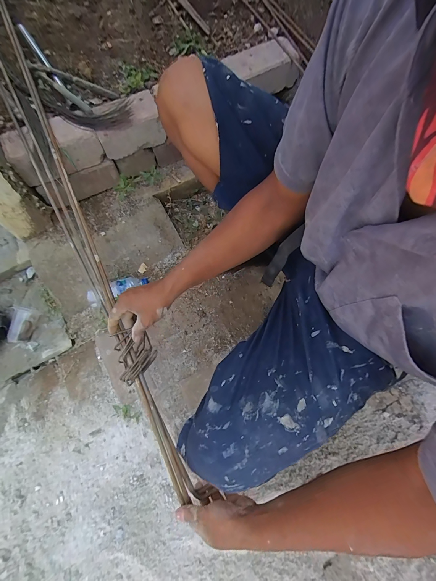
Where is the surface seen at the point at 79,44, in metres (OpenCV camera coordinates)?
(-0.390, -0.693, 0.712)

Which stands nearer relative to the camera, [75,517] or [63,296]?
[75,517]

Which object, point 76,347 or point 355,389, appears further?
point 76,347

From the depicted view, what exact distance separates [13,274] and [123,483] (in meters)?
0.643

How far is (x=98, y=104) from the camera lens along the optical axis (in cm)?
65.9

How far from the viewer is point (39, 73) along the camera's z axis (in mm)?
639

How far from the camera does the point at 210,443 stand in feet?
0.989

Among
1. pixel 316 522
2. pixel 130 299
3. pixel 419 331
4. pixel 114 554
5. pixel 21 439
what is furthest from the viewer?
pixel 21 439

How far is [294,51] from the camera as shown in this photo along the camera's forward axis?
684 mm

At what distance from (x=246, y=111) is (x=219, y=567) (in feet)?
2.668

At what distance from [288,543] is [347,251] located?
0.366 m

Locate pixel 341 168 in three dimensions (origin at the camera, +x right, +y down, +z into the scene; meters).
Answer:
(0.121, -0.120, 0.248)

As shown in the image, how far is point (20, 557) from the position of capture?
0.516 m

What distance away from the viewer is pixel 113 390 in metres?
0.638

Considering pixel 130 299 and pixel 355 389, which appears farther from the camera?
pixel 130 299

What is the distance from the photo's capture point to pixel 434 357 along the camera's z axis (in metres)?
0.237

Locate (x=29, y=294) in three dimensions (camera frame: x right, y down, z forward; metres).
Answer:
(-0.546, 0.012, 0.735)

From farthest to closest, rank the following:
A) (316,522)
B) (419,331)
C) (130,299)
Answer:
1. (130,299)
2. (316,522)
3. (419,331)

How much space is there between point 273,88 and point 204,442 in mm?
896

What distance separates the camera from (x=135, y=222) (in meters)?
0.722

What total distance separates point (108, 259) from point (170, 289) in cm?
38.0

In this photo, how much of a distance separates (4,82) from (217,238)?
2.411 ft

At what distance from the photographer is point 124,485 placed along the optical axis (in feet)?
1.866
